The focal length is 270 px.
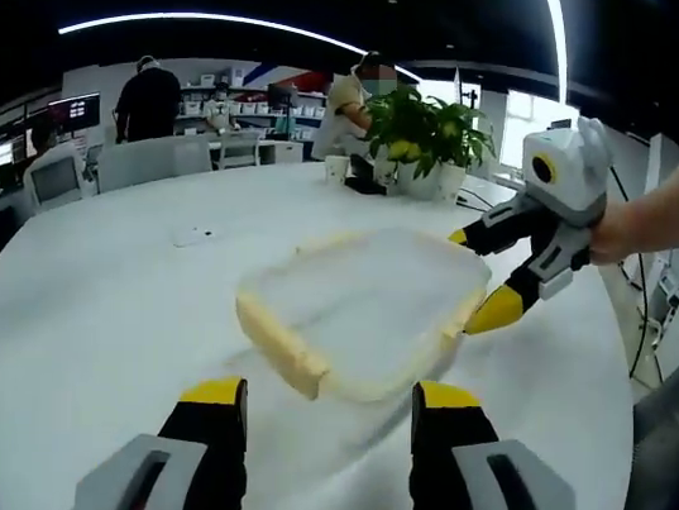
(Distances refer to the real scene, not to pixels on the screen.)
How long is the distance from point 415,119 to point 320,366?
0.66 meters

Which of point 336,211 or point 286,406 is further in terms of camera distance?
point 336,211

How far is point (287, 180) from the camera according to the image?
75.2cm

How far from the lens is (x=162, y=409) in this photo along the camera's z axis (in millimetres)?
120

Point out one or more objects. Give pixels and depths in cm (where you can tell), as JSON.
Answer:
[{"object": "large round white bench", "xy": [82, 313]}, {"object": "clear plastic food container", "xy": [366, 306]}, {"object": "potted plant", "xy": [422, 148], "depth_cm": 60.5}]

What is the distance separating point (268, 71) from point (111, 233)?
5.91 m

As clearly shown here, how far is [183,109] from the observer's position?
12.786 feet

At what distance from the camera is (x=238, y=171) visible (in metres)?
0.85

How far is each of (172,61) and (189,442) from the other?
5.95 meters

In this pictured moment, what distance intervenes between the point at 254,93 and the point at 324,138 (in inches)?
179.94

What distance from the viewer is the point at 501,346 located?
0.681ft

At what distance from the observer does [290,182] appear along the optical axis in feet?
2.34

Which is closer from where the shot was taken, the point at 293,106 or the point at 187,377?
the point at 187,377

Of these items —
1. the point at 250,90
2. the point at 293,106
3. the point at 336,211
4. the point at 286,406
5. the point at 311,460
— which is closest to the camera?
the point at 311,460

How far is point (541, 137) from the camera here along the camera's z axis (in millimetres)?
147

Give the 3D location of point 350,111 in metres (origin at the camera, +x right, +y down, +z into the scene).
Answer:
(0.064, -0.743, 1.252)

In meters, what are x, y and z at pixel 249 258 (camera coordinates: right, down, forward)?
(-0.108, 0.004, 0.310)

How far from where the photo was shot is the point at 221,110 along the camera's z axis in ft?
12.11
